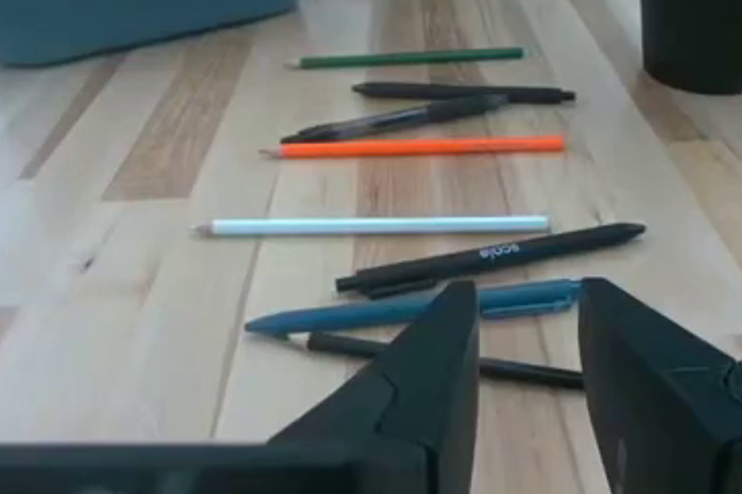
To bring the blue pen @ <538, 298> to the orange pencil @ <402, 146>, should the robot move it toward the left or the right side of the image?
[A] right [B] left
B

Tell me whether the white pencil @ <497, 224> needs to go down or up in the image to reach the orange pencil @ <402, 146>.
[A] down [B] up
B

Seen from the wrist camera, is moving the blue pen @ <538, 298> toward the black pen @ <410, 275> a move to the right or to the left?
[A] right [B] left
B

